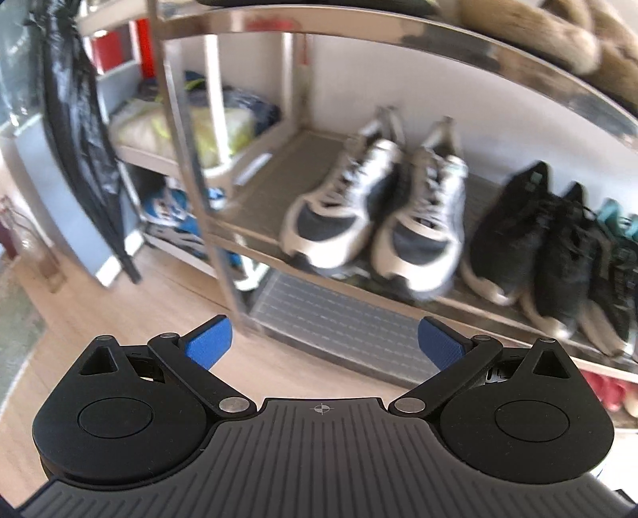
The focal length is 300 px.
Prompt: How much is the distance from the spot at column 191, row 328 to the spot at column 436, row 35? (Unit: inches) Reply in plain English.
Response: The distance from the spot at column 191, row 328 to the spot at column 436, row 35 is 25.8 in.

Prompt: need distance the spot at column 126, row 291 to the spot at column 310, row 80
(Unit: inches) Reply in plain English.
Response: Measured point to point, the spot at column 126, row 291 and the spot at column 310, row 80 are 25.8 in apart.

Prompt: For the spot at column 126, row 291 and the spot at column 310, row 80, how much farther from the camera is the first? (Unit: inches) Reply in plain English.
Response: Depth-wise, the spot at column 126, row 291 exceeds the spot at column 310, row 80 by 6.6 in.

Prompt: Range to the spot at column 187, row 134? (Unit: inches) Reply in plain English.
Response: The spot at column 187, row 134 appears at a camera distance of 10.0 in.

